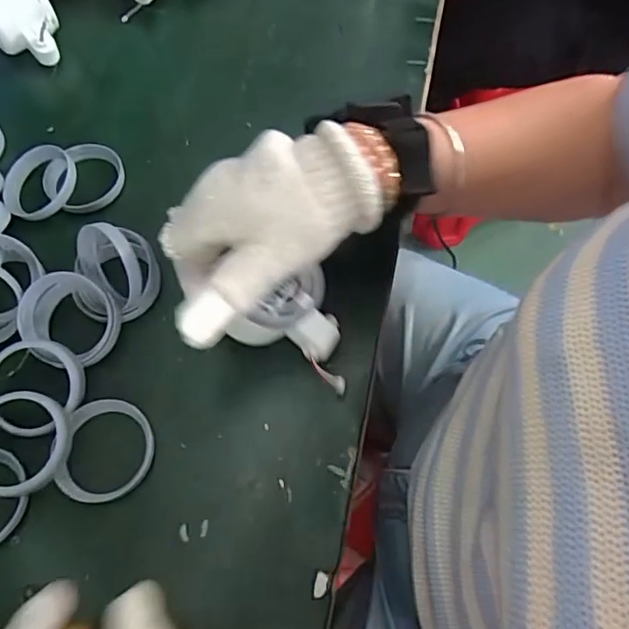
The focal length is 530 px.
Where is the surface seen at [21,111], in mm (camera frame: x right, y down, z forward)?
(-249, -172, 438)

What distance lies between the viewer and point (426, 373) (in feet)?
1.64

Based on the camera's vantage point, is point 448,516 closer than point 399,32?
Yes

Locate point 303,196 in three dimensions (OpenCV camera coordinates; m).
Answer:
(-0.006, -0.062, 0.276)

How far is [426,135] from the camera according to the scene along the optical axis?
11.46 inches

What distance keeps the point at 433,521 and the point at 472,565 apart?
3.9cm

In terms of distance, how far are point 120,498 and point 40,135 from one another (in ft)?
1.01

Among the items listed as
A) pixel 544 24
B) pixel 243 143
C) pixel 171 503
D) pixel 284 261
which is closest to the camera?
pixel 284 261

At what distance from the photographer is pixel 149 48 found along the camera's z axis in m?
0.46

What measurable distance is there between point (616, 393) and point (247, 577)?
0.21m

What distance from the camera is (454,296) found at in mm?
531

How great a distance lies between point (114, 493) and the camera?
1.025 feet

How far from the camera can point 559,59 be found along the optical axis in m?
0.80

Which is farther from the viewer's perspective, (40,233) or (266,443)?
(40,233)

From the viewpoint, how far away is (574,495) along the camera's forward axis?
0.20 metres

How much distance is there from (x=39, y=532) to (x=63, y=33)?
0.42 metres

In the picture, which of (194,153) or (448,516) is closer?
(448,516)

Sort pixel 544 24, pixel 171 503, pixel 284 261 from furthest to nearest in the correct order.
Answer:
pixel 544 24
pixel 171 503
pixel 284 261

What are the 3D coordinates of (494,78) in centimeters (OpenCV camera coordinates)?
(28.0, -37.0, 82.9)

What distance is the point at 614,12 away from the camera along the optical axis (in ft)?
2.44

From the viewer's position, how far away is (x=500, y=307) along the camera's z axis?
521mm

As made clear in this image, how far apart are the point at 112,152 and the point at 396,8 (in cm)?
28.7

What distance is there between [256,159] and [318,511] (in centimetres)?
20.2
